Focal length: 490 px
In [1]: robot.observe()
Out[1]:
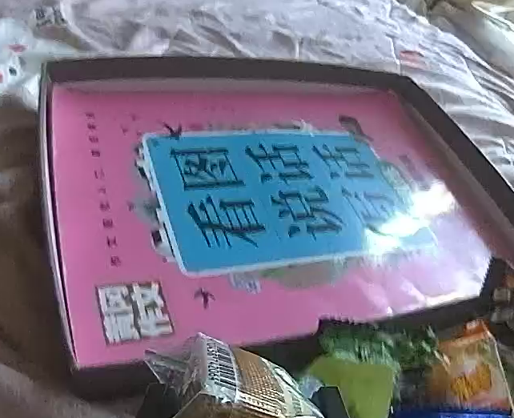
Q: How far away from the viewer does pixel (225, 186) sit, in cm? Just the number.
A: 29.4
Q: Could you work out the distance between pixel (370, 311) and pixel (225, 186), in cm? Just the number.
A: 11.2
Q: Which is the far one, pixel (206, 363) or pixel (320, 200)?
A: pixel (320, 200)
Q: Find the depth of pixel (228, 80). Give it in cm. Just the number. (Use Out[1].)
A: 36.6
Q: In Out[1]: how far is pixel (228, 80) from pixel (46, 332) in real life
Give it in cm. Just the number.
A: 23.8
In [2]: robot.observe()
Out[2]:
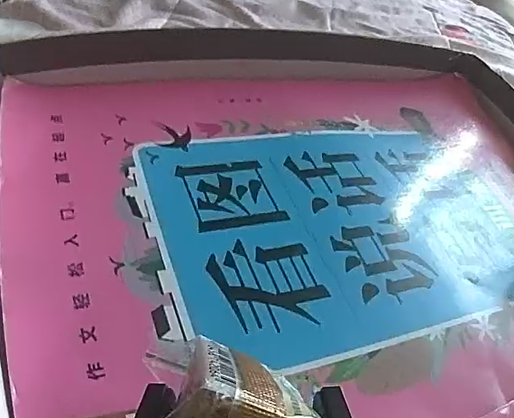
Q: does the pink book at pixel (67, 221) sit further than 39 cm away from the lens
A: no
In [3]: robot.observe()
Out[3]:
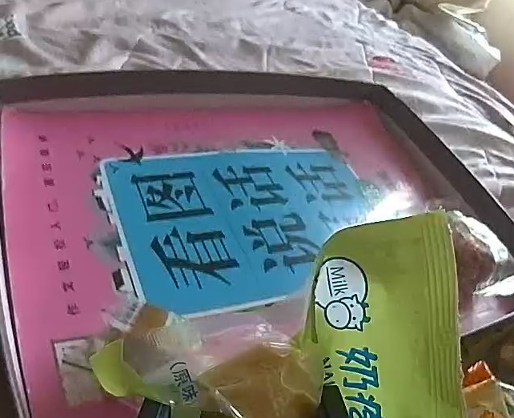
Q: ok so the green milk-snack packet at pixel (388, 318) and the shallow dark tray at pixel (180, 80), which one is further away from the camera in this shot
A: shallow dark tray
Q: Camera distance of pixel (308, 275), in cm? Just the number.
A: 25.3
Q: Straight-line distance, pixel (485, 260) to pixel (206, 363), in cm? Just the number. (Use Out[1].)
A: 26.6
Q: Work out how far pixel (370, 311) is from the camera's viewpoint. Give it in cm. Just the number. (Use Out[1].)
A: 24.9
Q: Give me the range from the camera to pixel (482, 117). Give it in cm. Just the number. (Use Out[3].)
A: 53.6
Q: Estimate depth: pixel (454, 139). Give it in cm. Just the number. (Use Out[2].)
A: 27.5
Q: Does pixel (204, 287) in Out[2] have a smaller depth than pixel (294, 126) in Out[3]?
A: yes
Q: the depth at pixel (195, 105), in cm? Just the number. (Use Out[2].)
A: 23.8
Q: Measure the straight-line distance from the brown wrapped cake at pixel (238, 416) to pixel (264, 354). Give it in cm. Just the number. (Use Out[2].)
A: 6.4
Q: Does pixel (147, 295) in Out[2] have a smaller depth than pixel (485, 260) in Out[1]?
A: yes
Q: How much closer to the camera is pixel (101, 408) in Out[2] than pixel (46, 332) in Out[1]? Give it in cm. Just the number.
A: 6.7
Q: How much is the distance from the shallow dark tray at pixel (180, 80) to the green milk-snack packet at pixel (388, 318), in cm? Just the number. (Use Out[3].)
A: 25.6
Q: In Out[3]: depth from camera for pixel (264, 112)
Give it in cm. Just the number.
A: 36.4
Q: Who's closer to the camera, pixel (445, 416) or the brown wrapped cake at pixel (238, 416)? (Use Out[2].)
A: brown wrapped cake at pixel (238, 416)
